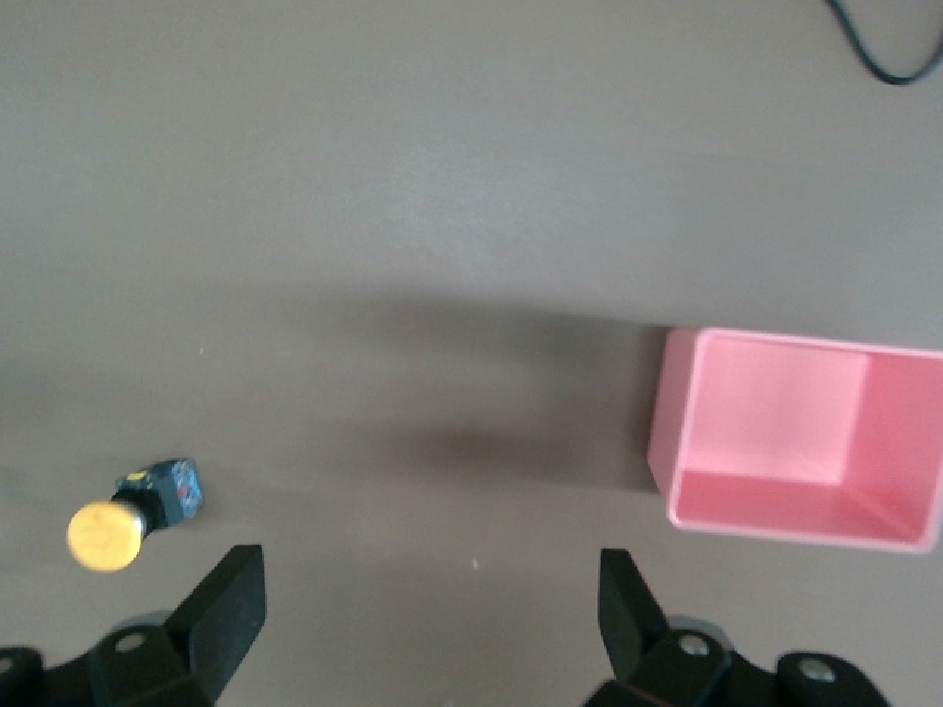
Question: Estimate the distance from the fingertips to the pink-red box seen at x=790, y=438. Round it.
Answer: 30 centimeters away.

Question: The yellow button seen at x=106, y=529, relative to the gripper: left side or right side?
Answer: Easy: left.

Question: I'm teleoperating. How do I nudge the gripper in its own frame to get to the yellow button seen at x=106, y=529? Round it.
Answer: You'd move 19 centimeters left, 5 centimeters down and 14 centimeters forward.

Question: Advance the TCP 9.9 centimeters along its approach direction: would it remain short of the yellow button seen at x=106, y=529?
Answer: Yes

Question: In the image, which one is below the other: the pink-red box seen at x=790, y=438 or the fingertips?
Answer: In the image, the fingertips are below the pink-red box seen at x=790, y=438.

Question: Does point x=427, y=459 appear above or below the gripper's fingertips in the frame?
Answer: Point x=427, y=459 appears above the gripper's fingertips in the frame.

